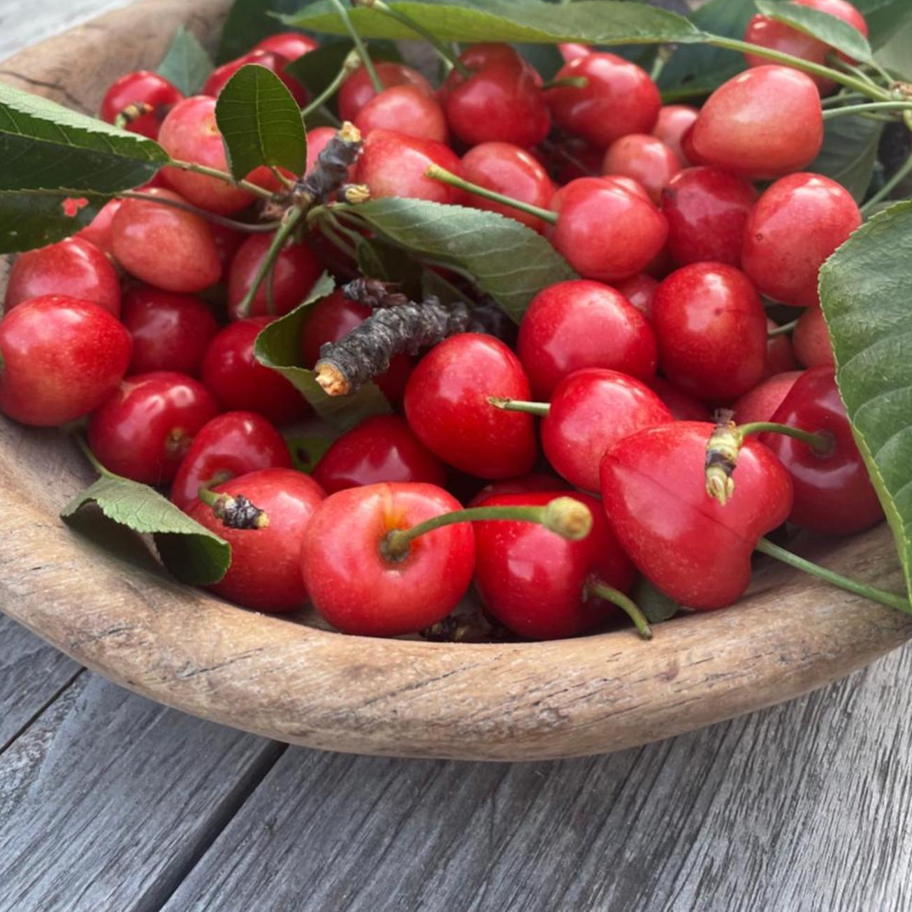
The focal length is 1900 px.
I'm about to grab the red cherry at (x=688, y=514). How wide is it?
About 2.5cm.
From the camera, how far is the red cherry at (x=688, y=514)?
About 27.0cm.
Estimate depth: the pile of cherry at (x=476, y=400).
About 28.9cm.
